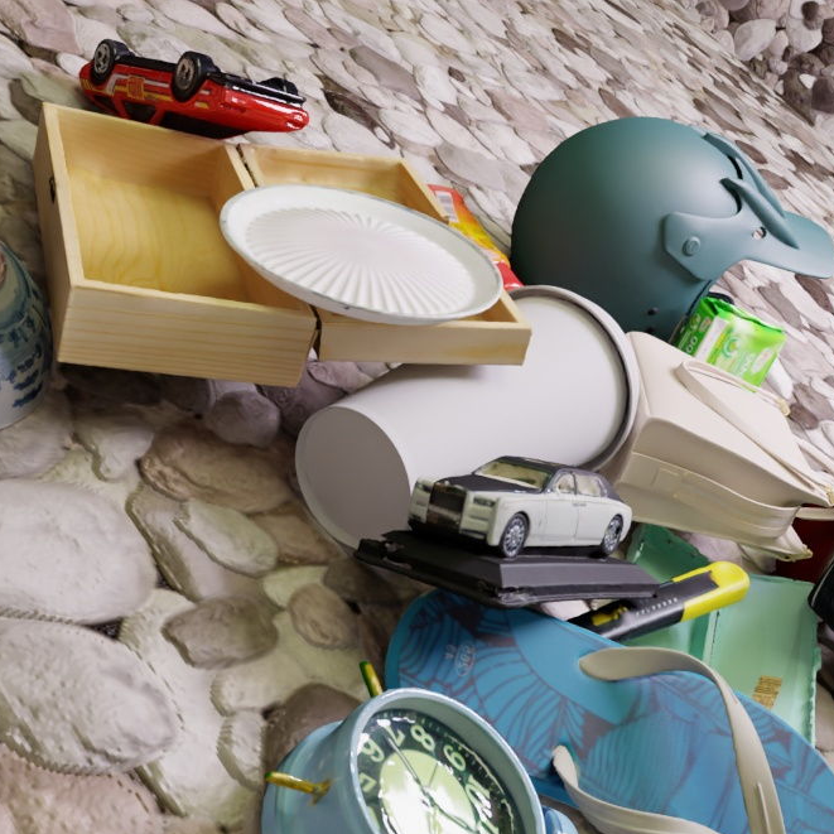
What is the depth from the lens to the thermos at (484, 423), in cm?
70.0
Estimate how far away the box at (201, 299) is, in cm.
68.5
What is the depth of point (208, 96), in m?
0.769
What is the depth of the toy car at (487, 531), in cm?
62.5
